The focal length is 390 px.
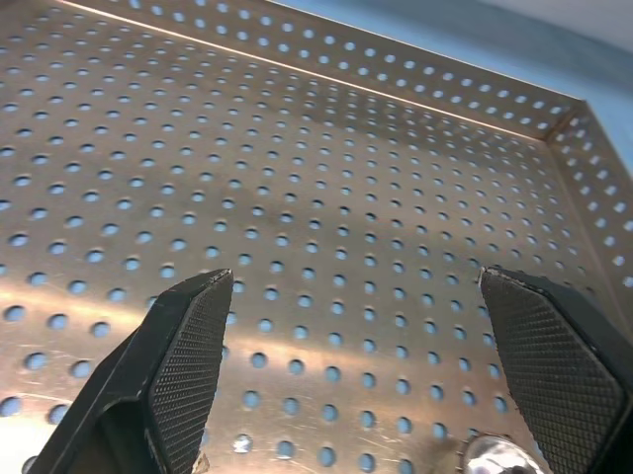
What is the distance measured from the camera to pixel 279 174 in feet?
0.736

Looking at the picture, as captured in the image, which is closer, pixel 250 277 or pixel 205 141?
pixel 250 277

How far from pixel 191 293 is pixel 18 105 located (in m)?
0.200

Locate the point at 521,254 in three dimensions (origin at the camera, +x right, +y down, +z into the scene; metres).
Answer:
(0.128, 0.010, 0.237)

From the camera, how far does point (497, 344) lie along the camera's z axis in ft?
0.309

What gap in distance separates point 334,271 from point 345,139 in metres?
0.104

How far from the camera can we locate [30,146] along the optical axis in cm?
19.5

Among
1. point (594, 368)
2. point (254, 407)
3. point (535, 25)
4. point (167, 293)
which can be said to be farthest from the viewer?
point (535, 25)

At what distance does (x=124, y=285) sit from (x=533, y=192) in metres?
0.269

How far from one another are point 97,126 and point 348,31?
175 millimetres

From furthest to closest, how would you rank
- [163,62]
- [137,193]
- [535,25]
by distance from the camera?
[535,25] > [163,62] > [137,193]

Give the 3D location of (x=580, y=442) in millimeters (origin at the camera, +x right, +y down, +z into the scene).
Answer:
(45, 34, 65)

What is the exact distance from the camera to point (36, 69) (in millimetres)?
227

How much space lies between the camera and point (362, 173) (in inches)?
9.55

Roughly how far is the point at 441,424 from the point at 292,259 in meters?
0.097

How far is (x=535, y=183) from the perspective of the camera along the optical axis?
0.284 meters

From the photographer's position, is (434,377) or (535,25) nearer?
(434,377)

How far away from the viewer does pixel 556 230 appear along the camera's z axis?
258mm

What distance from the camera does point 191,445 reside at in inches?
2.90

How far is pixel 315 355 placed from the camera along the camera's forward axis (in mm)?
167

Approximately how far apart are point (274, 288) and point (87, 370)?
79 millimetres

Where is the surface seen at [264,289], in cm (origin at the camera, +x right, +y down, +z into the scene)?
(-2.1, 2.4, 17.9)
